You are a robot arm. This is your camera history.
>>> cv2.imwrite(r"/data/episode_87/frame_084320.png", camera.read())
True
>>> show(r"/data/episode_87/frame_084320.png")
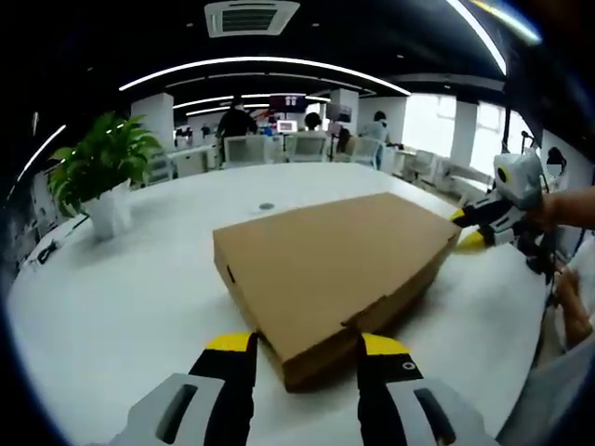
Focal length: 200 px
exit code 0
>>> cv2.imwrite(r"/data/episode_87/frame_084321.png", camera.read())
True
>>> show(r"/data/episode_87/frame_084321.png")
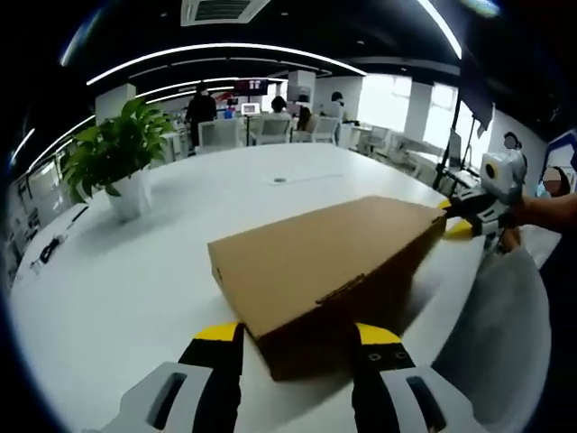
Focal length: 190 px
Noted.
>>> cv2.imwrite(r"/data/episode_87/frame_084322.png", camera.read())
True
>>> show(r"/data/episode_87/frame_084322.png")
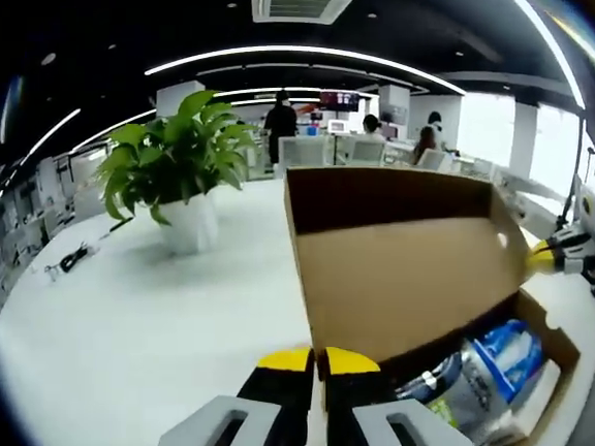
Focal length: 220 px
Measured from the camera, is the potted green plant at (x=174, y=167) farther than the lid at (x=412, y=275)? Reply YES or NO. YES
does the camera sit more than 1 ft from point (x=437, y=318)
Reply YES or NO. NO
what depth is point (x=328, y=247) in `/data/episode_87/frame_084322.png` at around 0.7 ft
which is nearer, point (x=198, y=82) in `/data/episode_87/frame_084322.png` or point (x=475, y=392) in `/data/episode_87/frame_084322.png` point (x=475, y=392) in `/data/episode_87/frame_084322.png`
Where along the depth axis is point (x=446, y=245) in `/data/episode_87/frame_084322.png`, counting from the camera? around 0.7 ft
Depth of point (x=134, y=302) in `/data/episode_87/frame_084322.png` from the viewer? around 1.0 ft
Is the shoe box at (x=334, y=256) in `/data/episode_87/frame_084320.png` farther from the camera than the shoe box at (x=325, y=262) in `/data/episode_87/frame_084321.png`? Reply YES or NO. YES
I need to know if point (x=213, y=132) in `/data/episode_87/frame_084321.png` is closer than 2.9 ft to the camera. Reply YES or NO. NO
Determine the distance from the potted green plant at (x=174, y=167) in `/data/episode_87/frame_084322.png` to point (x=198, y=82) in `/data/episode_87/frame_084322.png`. around 18.6 ft
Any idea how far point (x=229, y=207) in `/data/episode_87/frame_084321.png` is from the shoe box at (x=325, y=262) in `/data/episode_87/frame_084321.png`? around 1.2 ft
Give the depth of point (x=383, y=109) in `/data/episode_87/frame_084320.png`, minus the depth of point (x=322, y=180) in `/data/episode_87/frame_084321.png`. 12.4 ft
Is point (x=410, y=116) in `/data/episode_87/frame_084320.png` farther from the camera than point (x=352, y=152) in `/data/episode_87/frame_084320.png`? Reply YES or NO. YES
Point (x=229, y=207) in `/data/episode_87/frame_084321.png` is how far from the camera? around 1.5 ft
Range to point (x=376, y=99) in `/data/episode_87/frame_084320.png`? around 14.6 ft
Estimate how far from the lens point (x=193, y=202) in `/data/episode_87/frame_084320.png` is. around 1.7 ft
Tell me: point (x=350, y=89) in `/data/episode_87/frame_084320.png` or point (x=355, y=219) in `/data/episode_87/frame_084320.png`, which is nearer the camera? point (x=355, y=219) in `/data/episode_87/frame_084320.png`
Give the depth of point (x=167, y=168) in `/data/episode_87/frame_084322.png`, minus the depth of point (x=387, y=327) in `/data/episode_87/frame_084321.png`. 0.4 ft
